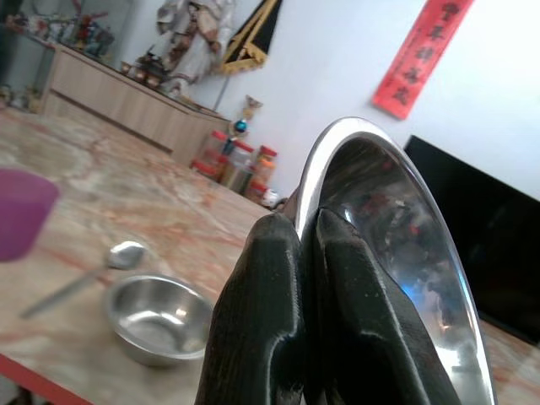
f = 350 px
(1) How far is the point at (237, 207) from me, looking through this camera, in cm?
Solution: 96.2 cm.
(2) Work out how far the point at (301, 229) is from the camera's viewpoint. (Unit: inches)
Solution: 3.5 in.
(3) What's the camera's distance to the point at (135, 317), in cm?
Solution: 35.4 cm.
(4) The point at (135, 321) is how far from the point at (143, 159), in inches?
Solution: 27.4 in.
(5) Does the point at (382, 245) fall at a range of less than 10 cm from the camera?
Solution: Nope.
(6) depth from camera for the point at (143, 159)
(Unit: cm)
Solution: 96.3 cm.
